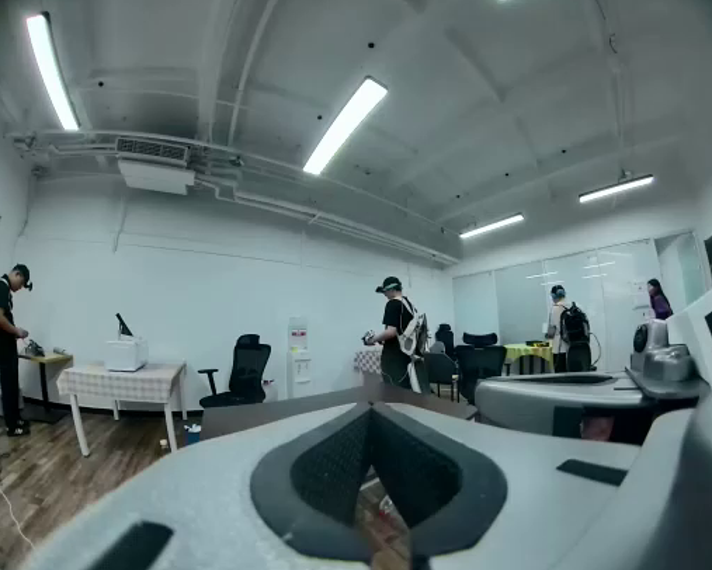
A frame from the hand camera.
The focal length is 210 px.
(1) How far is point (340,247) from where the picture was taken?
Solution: Roughly 12.2 feet.
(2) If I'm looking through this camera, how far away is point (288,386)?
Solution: Depth: 8.8 feet.
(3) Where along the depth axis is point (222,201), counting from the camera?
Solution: It's 8.9 feet away.
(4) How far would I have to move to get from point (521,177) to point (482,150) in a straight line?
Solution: The distance is about 3.3 feet.
